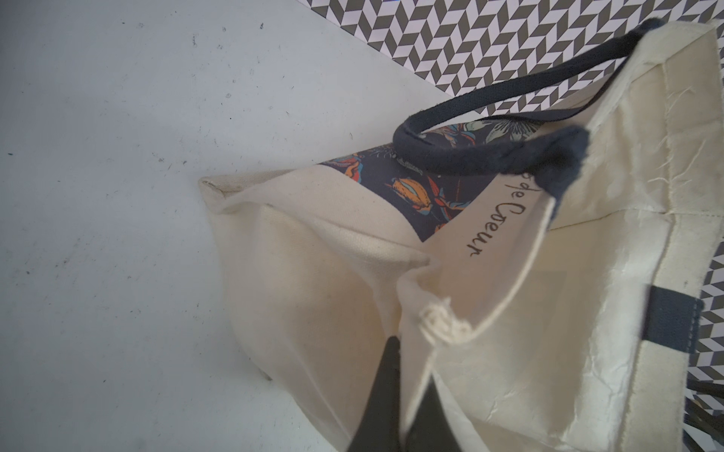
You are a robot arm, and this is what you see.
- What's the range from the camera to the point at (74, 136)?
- I'd estimate 8.1 inches.
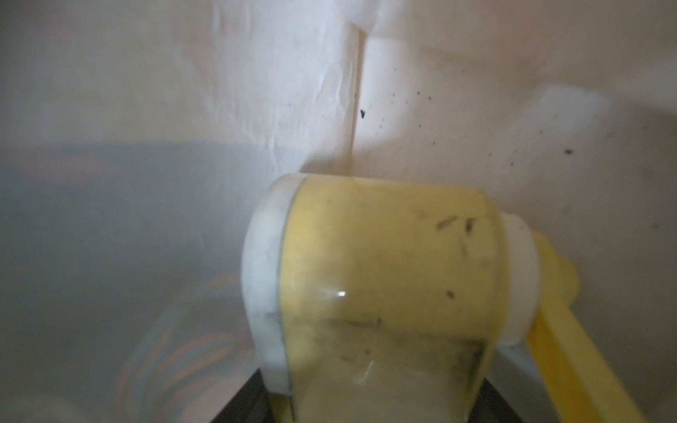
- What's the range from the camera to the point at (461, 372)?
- I'd estimate 2.3 inches.
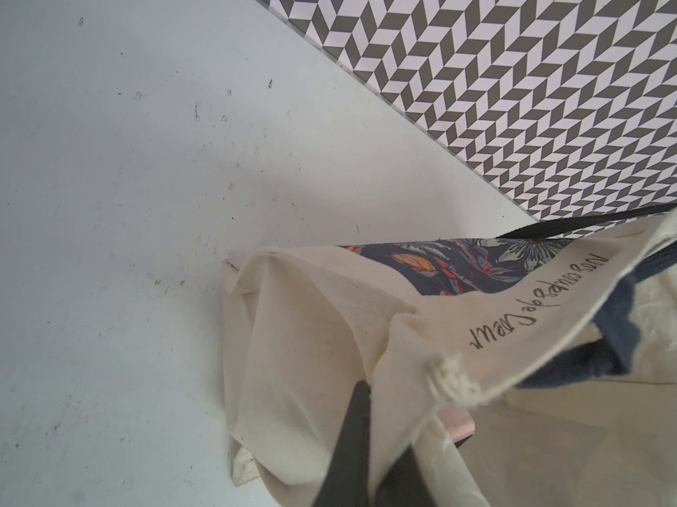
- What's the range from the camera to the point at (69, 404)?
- I'd estimate 6.9 inches.
